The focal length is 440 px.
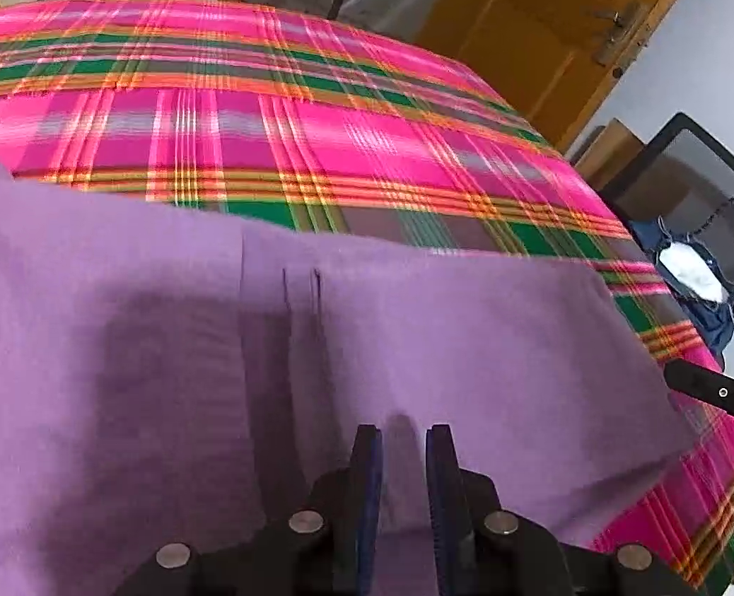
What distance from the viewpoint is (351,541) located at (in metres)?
0.073

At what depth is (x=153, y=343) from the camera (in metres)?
0.126

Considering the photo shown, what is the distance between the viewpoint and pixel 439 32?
1440 millimetres

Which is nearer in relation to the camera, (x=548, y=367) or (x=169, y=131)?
(x=548, y=367)

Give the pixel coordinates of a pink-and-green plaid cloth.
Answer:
(242, 124)

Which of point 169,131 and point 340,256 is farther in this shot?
point 169,131

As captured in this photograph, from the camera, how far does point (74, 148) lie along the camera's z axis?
0.653 ft

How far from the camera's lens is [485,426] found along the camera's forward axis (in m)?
0.162

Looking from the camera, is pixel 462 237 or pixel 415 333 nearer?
pixel 415 333

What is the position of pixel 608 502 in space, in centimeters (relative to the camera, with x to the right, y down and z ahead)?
(11.1, 9.5, 16.3)

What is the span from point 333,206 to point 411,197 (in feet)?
0.205

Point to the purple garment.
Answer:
[141,365]

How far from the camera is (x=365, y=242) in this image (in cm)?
20.9

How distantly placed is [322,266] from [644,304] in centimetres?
30.1

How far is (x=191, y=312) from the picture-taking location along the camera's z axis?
137mm

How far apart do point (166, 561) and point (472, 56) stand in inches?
58.55

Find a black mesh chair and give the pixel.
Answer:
(688, 166)

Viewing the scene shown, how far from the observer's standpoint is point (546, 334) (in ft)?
0.678

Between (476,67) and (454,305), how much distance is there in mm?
1294

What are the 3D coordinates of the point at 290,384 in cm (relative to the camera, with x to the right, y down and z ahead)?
(-2.6, 2.9, 14.1)
